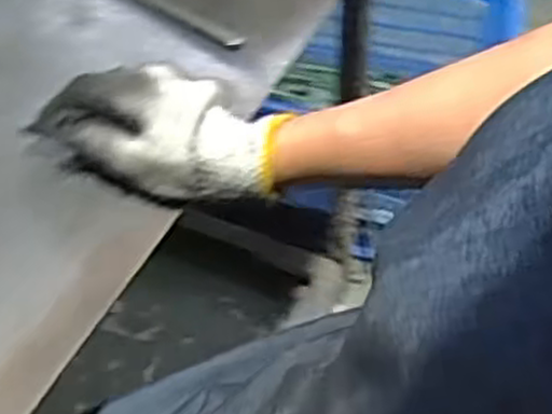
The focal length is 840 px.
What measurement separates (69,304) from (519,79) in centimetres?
26.9

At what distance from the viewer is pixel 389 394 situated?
9.14 inches

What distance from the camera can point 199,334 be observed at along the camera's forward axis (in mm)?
1276

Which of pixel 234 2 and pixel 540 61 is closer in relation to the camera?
pixel 540 61

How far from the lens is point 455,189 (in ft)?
0.925

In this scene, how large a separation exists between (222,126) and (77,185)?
104 mm

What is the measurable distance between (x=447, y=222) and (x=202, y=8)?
1.362 ft

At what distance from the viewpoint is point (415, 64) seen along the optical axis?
1.455m

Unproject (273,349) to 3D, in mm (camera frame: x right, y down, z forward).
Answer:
(-2, 89, 538)

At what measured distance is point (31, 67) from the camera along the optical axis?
58.3cm

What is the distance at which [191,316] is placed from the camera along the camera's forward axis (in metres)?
1.273

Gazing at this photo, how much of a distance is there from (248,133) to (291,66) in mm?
119

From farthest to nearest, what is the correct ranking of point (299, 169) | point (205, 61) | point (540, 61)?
point (205, 61) → point (299, 169) → point (540, 61)

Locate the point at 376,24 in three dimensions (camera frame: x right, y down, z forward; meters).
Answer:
(0.170, -0.309, 1.389)

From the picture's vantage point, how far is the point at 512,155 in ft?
0.853

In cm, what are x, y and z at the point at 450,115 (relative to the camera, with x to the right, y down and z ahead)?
(9.4, -5.0, 44.9)

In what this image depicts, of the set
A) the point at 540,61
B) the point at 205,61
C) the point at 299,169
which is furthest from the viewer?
the point at 205,61

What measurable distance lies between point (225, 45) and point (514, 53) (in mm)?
239

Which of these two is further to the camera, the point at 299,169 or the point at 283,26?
the point at 283,26

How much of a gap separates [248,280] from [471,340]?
1075mm

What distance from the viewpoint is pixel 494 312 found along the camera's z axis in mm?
226

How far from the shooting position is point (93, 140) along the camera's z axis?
0.500 m
